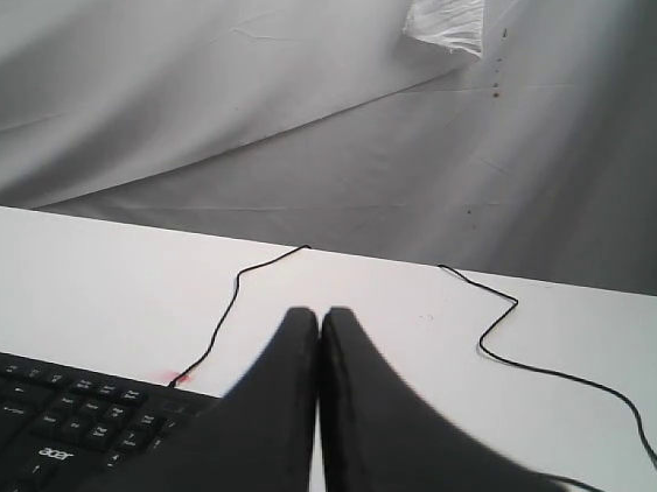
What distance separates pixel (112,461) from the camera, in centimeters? 36.2
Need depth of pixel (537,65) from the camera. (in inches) 43.0
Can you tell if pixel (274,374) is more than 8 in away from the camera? No
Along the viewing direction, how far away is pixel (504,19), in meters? 1.069
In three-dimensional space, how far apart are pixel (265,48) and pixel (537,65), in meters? 0.526
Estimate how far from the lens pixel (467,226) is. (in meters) 1.228
